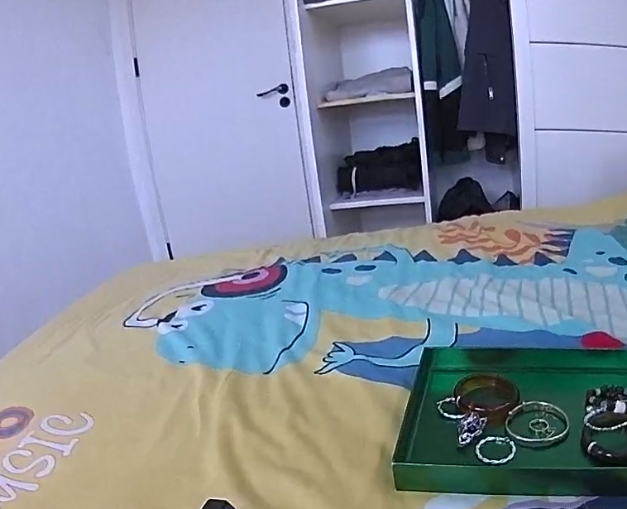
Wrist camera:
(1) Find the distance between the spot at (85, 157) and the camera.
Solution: about 2.280 m
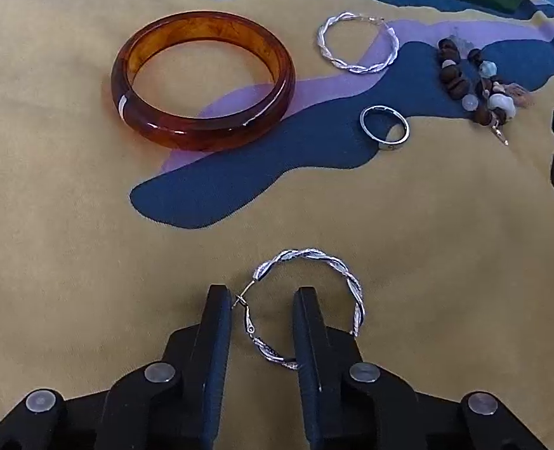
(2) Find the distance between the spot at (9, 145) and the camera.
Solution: about 0.120 m
